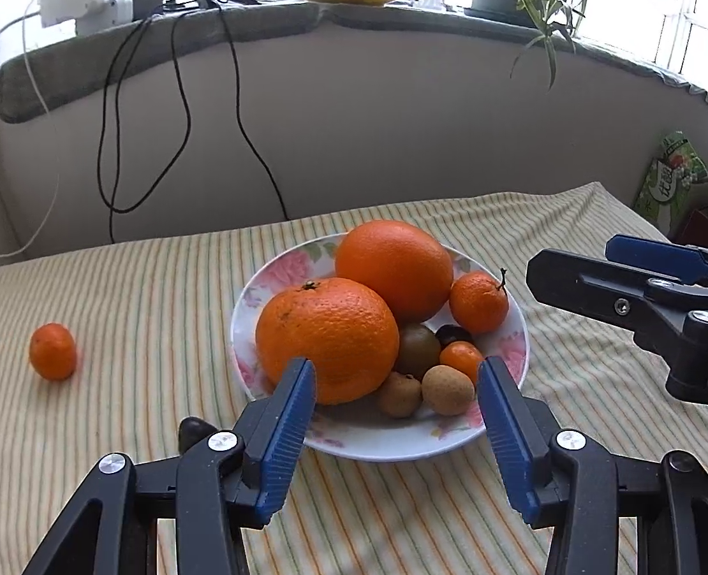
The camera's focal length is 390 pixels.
What's the camera depth reading for the spot at (603, 9) (mm)? Just the number.
1064

Give the depth of the striped tabletop at pixel (150, 300) relative to the camera. Use mm. Just the number.
272

is the camera less than 980 mm away from the spot at (315, 90)
Answer yes or no.
Yes.

Let me know the depth of the floral bowl at pixel (252, 291). Use mm. Just the number.
242

